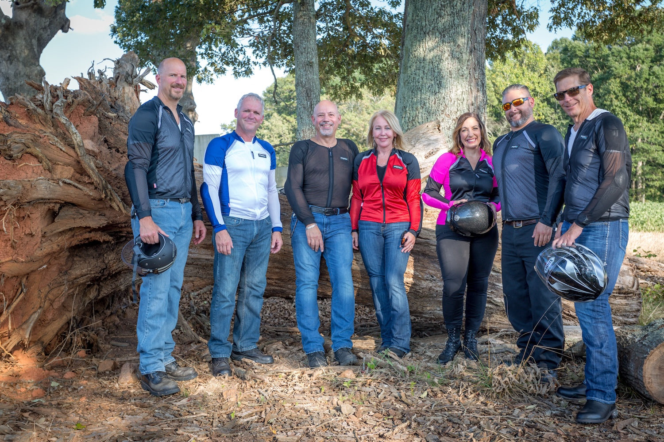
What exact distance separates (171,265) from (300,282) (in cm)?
118

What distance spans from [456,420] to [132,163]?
293cm

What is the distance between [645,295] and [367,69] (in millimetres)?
9899

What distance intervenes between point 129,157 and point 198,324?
2749 millimetres

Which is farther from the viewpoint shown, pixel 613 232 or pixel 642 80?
pixel 642 80

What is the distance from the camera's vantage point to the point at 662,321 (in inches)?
165

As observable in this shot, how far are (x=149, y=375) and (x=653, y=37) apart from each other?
3947 centimetres

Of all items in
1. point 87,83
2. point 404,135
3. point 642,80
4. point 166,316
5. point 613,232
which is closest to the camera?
point 613,232

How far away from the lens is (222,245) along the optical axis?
422 centimetres

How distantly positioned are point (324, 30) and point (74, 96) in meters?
10.6

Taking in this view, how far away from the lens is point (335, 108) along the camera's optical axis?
4500 millimetres

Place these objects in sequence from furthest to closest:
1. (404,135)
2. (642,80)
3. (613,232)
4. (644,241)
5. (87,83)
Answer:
(642,80)
(644,241)
(404,135)
(87,83)
(613,232)

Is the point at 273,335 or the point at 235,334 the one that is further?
the point at 273,335

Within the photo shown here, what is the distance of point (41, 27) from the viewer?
12961 millimetres

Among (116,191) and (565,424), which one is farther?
(116,191)

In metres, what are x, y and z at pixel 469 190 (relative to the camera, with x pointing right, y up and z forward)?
(1.20, 0.27, 4.43)

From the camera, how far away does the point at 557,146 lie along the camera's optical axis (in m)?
3.93

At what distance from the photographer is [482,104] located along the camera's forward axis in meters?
7.48

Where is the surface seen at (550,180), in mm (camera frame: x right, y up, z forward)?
(1675, 313, 3891)

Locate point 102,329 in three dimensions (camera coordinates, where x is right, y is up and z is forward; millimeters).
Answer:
(-2343, -1116, 5199)

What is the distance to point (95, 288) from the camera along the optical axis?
5.05m

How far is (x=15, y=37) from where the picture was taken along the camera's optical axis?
12.5 meters

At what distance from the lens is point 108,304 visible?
5.41 m
